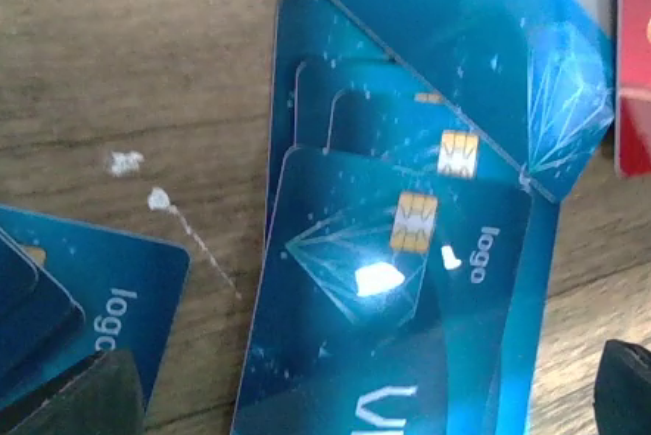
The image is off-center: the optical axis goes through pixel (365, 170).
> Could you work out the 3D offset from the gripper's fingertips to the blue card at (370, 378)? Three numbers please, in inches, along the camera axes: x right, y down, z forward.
(0.0, 0.2, 0.7)
